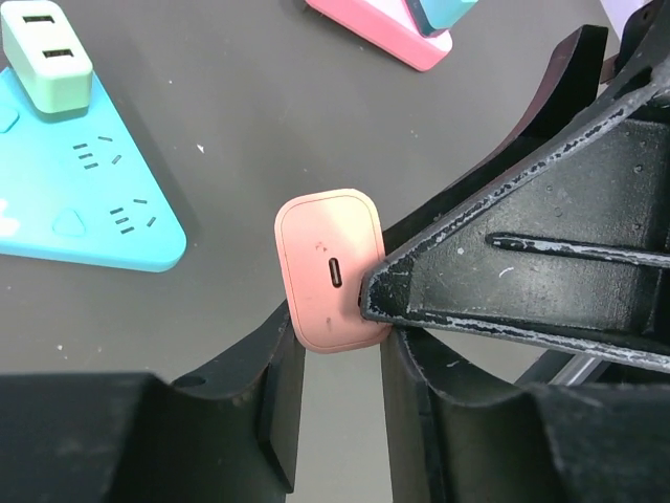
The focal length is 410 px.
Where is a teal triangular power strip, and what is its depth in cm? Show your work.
Location: (82, 199)
Opposite edges: (93, 89), (93, 264)
Size in the image = 264 − 89 = 175 px
Real size ≈ 10.5 cm
Depth = focal length × real size / size in the image = 410 × 10.5 / 175 = 24.6 cm
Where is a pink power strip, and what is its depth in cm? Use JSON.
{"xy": [382, 21], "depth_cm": 32.1}
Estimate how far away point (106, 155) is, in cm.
23.8
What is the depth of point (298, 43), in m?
0.332
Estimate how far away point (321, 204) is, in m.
0.104
